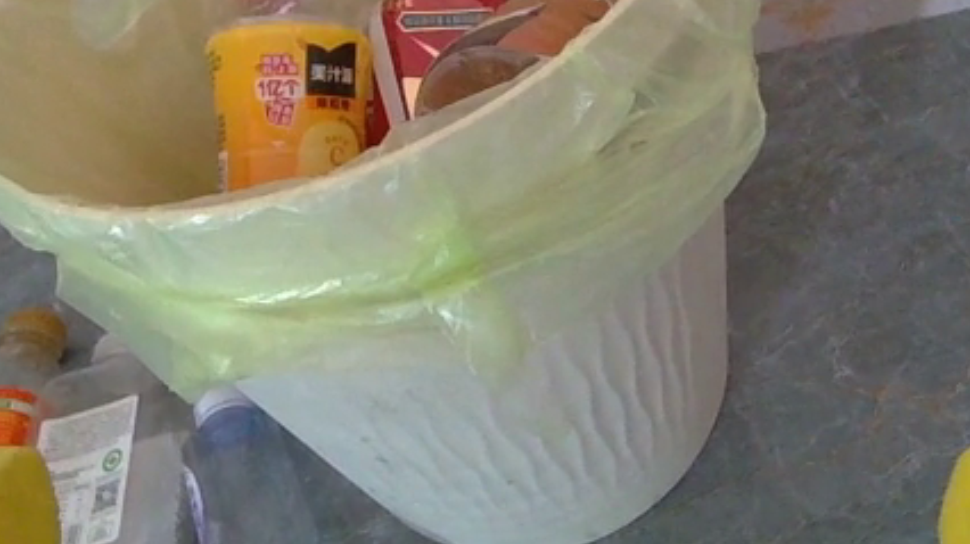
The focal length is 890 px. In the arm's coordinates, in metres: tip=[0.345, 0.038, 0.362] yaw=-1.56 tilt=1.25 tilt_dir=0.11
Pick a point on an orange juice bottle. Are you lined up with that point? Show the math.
Orange juice bottle: pixel (283, 80)
Where the gripper would land if lowered vertically: below the picture
Offset right in the picture: about -0.107 m
Offset up in the picture: about 0.205 m
Picture right, in the arm's axes = (cos(yaw), sin(yaw)) = (cos(-1.56), sin(-1.56)) = (0.011, -1.000)
Picture up, in the arm's axes = (-sin(yaw), cos(yaw)) = (1.000, 0.011)
Move = offset right * picture right + offset up * picture up = -0.107 * (0.011, -1.000) + 0.205 * (1.000, 0.011) = (0.204, 0.109) m
Target = tip + move = (0.345, 0.038) + (0.204, 0.109) = (0.549, 0.147) m
Length of the move = sqrt(0.204^2 + 0.109^2) = 0.231 m
Lined up (within 0.02 m)? 0.231 >= 0.02, so no
